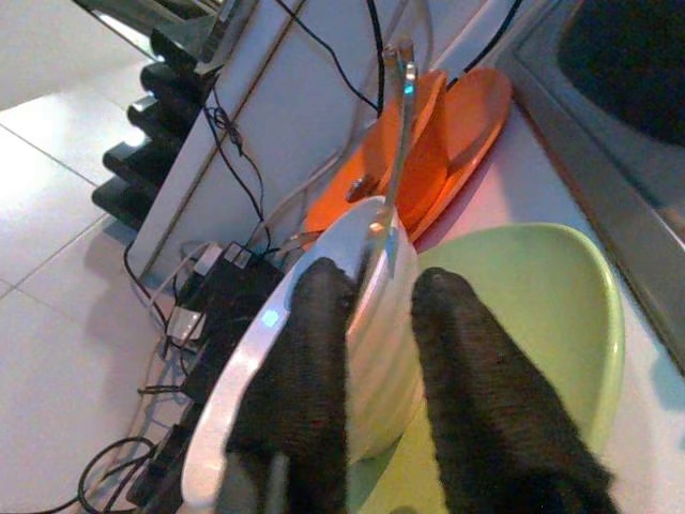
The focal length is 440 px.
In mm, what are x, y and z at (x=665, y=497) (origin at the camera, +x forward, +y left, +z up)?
(102, -75, -57)

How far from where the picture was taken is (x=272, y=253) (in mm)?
666

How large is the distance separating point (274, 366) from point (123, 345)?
716 millimetres

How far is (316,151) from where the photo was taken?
0.565 m

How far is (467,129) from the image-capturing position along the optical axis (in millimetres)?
359

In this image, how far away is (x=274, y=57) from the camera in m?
0.500

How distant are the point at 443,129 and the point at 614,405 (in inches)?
9.80

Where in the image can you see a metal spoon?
[404,136]

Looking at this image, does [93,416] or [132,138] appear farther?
[132,138]

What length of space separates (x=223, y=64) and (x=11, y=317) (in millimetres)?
474

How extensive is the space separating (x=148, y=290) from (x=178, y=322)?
18.6 centimetres

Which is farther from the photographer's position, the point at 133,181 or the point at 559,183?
the point at 133,181

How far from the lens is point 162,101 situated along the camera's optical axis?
2.046 feet

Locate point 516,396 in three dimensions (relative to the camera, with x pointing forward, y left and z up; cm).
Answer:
(6.2, -2.4, -2.0)

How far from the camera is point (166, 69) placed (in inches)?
23.56

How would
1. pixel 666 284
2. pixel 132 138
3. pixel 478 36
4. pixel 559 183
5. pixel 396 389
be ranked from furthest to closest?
1. pixel 132 138
2. pixel 478 36
3. pixel 559 183
4. pixel 396 389
5. pixel 666 284

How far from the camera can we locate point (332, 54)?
484 millimetres

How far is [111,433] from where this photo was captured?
598 millimetres
